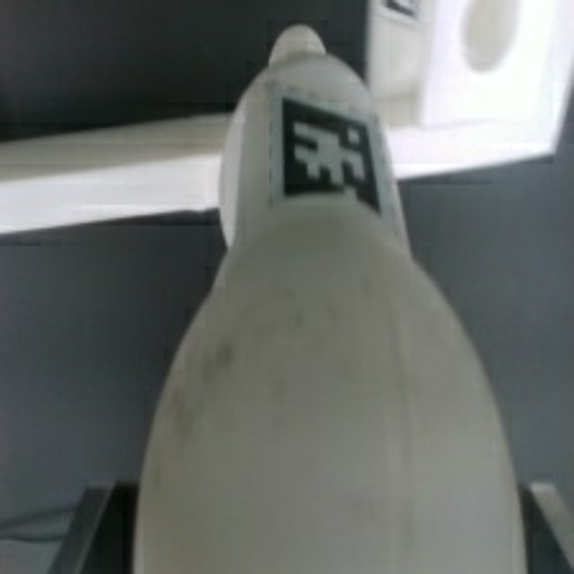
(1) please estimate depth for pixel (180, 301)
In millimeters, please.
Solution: Roughly 324 mm from the viewpoint.
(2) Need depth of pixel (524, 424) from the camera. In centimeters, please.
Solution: The depth is 39.1 cm.
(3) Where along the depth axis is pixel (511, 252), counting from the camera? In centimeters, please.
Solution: I'd say 31.6 cm.
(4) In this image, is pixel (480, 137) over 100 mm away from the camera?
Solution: Yes.
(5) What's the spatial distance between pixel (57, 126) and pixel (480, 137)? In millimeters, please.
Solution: roughly 271 mm
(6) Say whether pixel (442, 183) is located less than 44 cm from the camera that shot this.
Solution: Yes.
